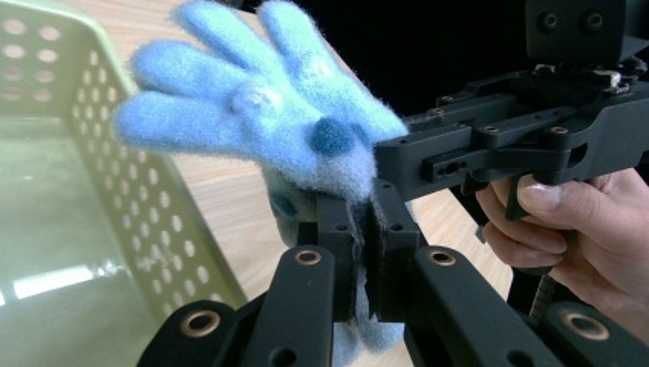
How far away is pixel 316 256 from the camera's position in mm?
66

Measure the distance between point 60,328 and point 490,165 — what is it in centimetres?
22.3

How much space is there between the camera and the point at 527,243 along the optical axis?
0.19 meters

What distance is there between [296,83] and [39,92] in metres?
0.21

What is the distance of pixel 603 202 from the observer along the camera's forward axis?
0.483 ft

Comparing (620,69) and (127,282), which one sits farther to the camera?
(127,282)

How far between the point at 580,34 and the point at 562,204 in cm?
7.7

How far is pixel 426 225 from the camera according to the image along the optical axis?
48.0 centimetres

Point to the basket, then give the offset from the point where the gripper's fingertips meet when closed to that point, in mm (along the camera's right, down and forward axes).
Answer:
[69, 190], offset (-176, -3, 101)

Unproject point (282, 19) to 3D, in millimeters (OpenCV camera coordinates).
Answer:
(-14, -53, 106)

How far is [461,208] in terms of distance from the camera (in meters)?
0.59

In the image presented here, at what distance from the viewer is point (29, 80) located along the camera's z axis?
0.679ft

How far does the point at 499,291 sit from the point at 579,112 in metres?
0.44

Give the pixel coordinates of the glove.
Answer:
(260,115)

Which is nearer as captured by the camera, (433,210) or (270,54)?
(270,54)

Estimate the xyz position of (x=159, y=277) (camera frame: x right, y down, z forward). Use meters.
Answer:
(-0.095, 0.054, 0.190)

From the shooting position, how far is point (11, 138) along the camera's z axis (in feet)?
0.69

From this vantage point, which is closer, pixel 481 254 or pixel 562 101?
pixel 562 101

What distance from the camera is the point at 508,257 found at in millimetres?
195
